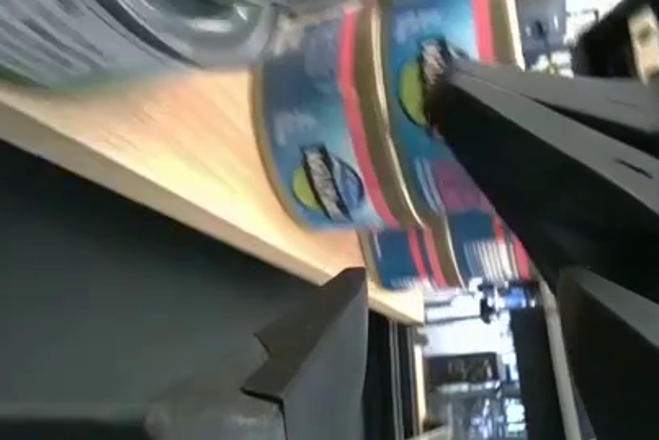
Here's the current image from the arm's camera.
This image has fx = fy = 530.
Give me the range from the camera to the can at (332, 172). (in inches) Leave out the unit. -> 6.6
